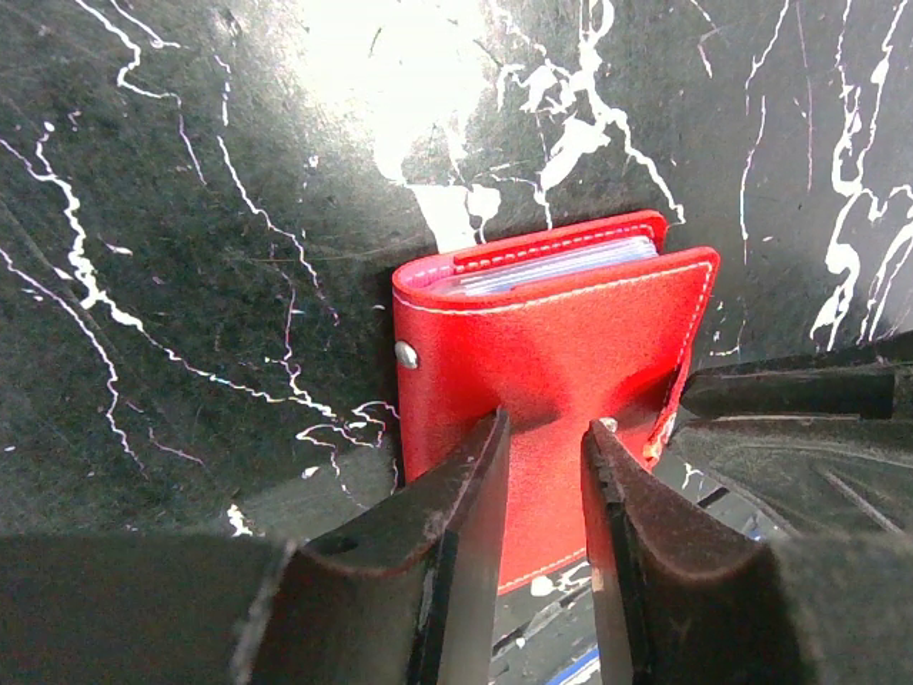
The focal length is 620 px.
Tell me the distance from the viewpoint to the card holder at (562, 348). The depth is 0.142 meters.
Is the arm lined up on the card holder, give or take 0.043 meters? Yes.
